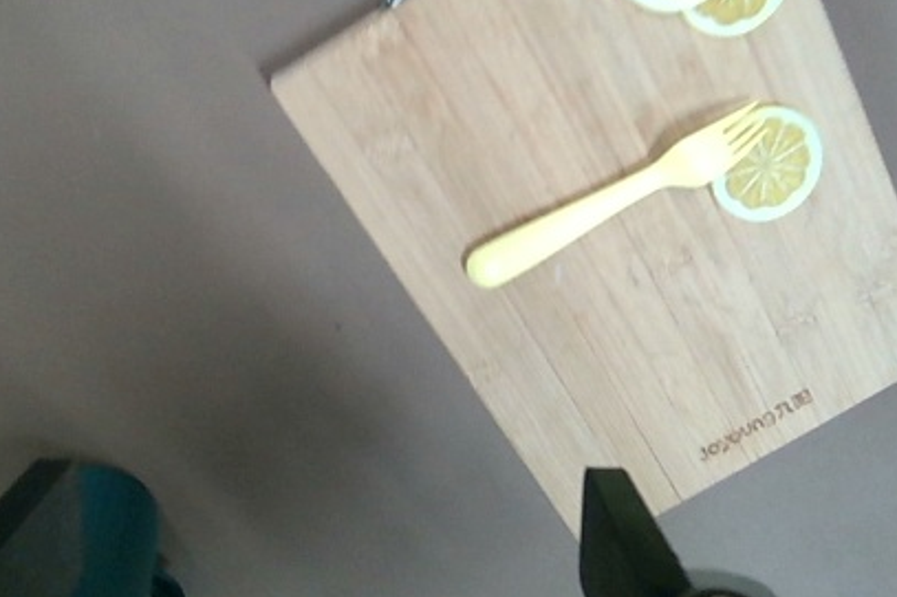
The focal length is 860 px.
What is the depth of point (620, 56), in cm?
39.2
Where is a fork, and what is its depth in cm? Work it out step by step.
Position in the image: (719, 146)
Edge pixels: (469, 279), (764, 125)
Size in pixels = sqrt((764 - 469)**2 + (279 - 125)**2) = 333 px
Physical size ~ 15.9 cm
Distance from the camera = focal length * physical size / size in pixels = 860 * 15.9 / 333 = 41.1 cm
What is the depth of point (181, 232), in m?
0.415
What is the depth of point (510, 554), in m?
0.507
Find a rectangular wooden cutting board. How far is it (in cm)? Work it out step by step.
Position in the image: (695, 335)
Edge pixels: (430, 320), (845, 68)
Size in pixels = sqrt((845 - 430)**2 + (320 - 68)**2) = 486 px
Physical size ~ 23.5 cm
Distance from the camera = focal length * physical size / size in pixels = 860 * 23.5 / 486 = 41.6 cm
